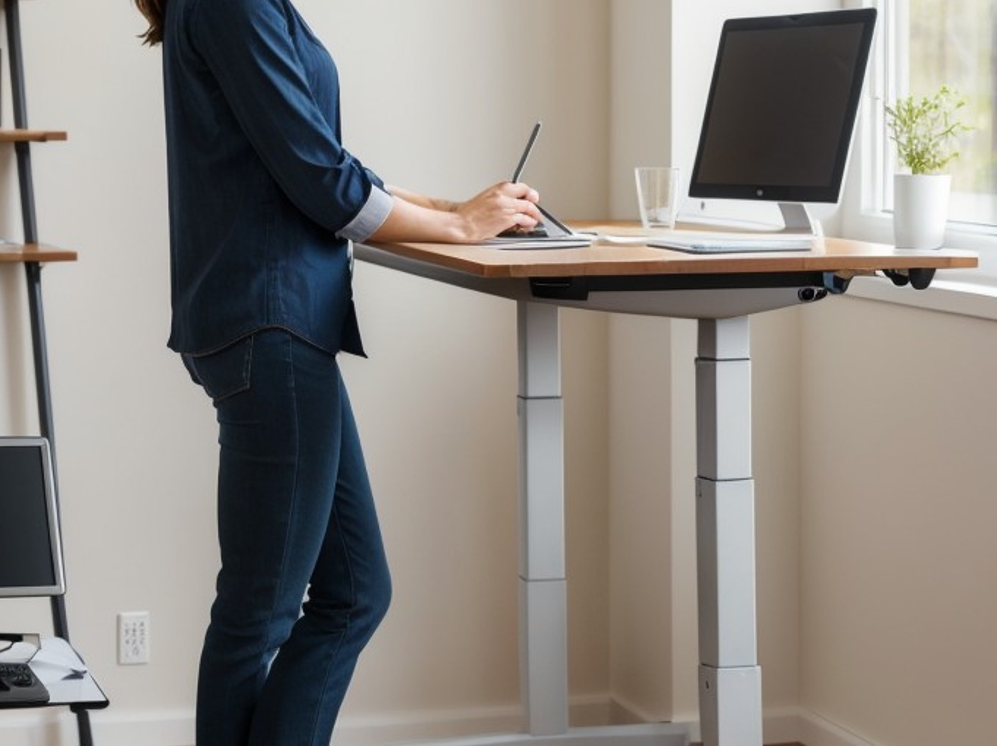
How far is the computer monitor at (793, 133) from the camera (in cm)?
277.5
